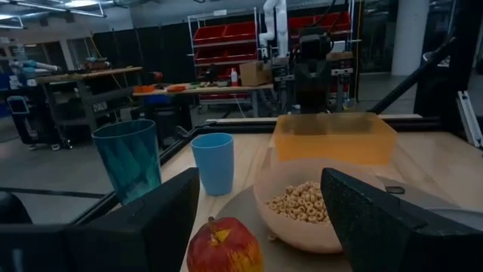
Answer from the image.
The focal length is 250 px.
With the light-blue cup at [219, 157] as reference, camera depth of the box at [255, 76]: farther.
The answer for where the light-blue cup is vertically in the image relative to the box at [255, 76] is down.
